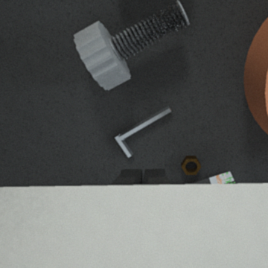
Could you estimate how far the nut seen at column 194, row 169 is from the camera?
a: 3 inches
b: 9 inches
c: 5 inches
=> b
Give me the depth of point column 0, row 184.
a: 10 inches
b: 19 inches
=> a
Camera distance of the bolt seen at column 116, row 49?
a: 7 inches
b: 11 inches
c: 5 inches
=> a
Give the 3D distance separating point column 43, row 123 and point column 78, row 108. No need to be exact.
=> 1 inch
